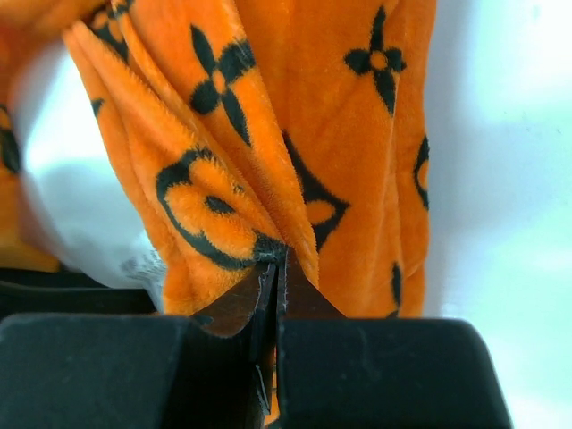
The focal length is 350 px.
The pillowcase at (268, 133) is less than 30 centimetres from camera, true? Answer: yes
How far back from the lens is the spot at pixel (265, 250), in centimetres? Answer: 13.1 centimetres.
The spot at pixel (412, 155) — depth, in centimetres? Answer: Roughly 23.3 centimetres.
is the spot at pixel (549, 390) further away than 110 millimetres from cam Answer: yes
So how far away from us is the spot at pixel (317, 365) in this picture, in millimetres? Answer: Its depth is about 30 millimetres.
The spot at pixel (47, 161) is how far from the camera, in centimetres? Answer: Approximately 22.6 centimetres.
